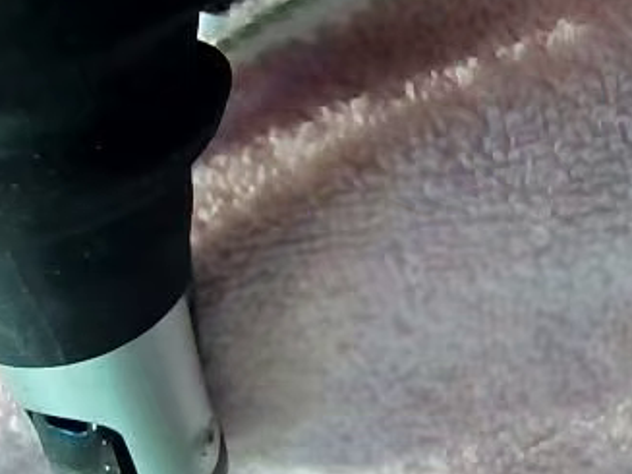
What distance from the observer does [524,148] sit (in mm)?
85

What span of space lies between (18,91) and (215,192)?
1.38 inches

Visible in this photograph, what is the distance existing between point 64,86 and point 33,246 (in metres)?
0.02

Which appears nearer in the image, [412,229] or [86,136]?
[86,136]

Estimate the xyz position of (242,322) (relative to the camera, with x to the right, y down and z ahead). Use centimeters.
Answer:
(-1.2, 1.3, 9.1)

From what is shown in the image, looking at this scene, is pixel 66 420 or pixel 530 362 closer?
pixel 66 420

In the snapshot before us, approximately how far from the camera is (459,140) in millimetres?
84

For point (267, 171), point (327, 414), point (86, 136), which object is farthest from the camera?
point (327, 414)

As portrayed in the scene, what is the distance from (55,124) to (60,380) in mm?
32

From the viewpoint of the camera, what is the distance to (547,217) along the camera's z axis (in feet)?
0.28

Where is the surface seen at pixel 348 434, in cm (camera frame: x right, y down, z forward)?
(0.6, 3.6, 10.7)

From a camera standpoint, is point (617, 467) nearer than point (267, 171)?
No

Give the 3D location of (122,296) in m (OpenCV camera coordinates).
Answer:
(-0.022, 0.007, 0.065)

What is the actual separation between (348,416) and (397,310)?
0.083ft

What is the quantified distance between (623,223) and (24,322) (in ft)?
0.26

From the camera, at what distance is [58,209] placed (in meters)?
0.06

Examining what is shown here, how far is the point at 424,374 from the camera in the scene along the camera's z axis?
9.9 cm

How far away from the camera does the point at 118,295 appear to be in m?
0.06

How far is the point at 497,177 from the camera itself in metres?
0.08

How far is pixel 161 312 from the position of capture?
0.07 metres

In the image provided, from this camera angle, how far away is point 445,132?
84 millimetres

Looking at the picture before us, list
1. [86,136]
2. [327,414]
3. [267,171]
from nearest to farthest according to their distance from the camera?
[86,136] < [267,171] < [327,414]

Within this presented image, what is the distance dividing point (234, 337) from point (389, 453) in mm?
40
